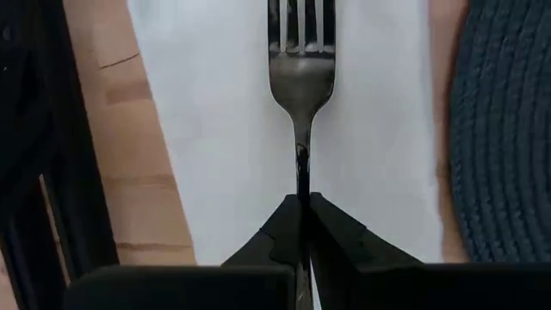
- depth check: the white napkin near (215, 129) vs the fork near (300, 82), which is farther
Use a full sentence.
- Of the pair the white napkin near (215, 129) and the fork near (300, 82), the one farther out is the white napkin.
- What depth would a depth sensor at the camera report for point (205, 201)? Use a full sentence.
- The camera is separated from point (205, 201) by 16.0 centimetres.
- Compute the norm of the vector from the fork near (300, 82) to point (65, 233). Use a full sentence.
- The estimated distance from point (65, 233) to the fork near (300, 82) is 17.5 centimetres.
- Tell me if point (65, 233) is nearer to the camera than 10 centimetres.
- No.
- Can you tell how far point (524, 16) is from the camera? Use a full sentence.
- Point (524, 16) has a depth from the camera of 10.5 centimetres.
- Which one's further back, point (159, 233) or point (510, 24)? Use a full sentence.
- Of point (159, 233) and point (510, 24), the one with the larger depth is point (159, 233).
